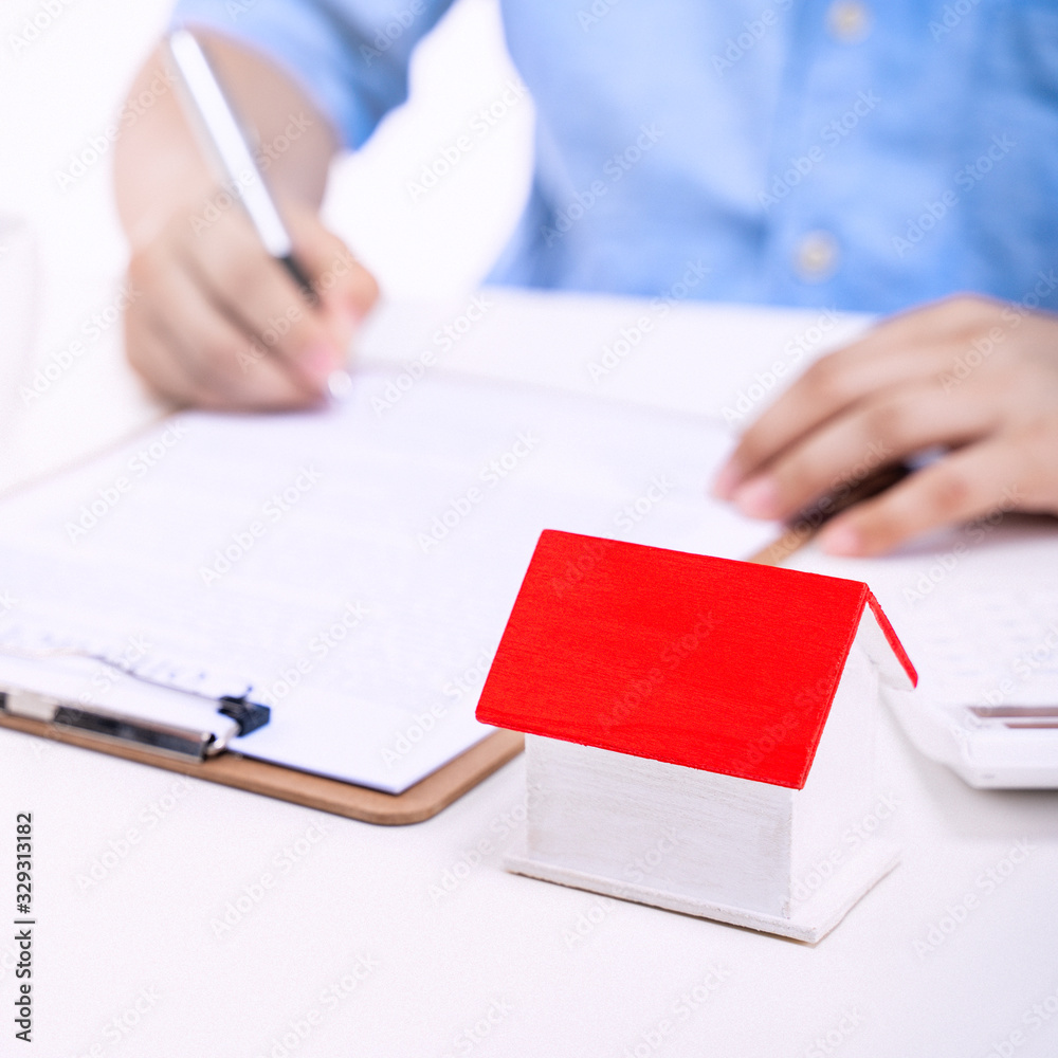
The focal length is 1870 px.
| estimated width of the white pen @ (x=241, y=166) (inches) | 0.4 |
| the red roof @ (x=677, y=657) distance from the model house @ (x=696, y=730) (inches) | 0.6 |
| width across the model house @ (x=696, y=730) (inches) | 3.2 |
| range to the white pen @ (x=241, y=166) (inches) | 25.5 |
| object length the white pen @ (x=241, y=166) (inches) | 5.4 |
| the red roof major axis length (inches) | 3.3 |
